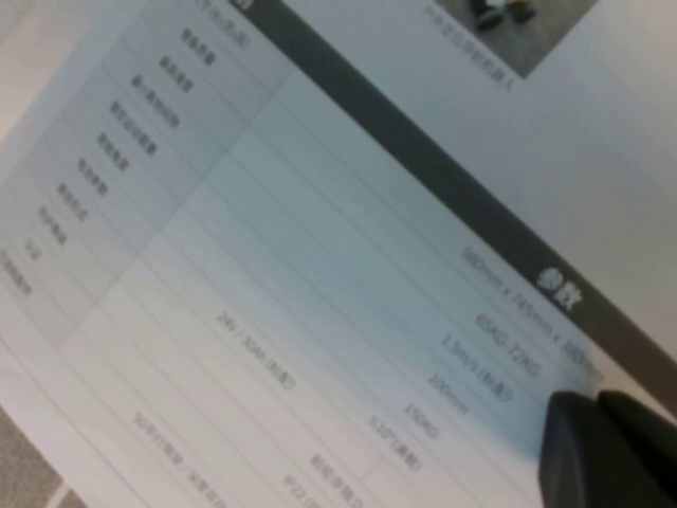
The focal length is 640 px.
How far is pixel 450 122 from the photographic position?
0.423 feet

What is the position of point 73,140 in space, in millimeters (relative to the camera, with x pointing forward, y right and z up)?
(146, -59, 29)

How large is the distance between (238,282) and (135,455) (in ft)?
0.15

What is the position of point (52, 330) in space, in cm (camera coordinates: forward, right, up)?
(14.8, -6.5, -1.4)

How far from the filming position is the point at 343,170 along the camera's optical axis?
132 mm

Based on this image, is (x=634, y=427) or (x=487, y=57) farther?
(x=487, y=57)

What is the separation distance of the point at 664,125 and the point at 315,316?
3.05 inches

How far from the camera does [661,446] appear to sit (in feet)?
0.31

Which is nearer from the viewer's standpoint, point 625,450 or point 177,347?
point 625,450

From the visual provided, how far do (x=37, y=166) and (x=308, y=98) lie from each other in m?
0.07

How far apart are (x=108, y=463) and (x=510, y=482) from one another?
8.8cm

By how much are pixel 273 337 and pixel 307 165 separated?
0.04 metres

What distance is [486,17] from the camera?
4.99 inches

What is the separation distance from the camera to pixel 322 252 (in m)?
0.13

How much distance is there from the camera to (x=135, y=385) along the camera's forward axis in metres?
0.14

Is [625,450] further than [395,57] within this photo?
No

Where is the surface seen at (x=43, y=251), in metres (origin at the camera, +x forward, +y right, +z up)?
(0.148, -0.067, 0.004)

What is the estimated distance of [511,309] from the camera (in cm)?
12.7

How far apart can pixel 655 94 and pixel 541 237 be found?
0.113 feet

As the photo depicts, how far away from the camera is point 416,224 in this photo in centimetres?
13.0

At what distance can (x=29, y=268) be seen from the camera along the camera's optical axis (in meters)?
0.15
